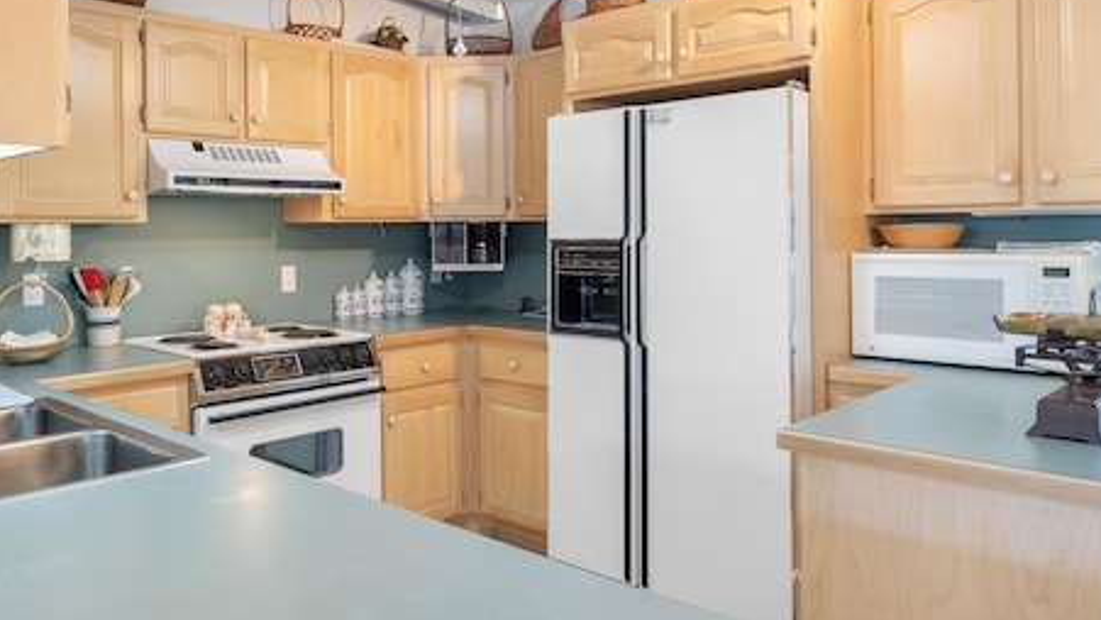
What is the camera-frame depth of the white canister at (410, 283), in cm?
434.0
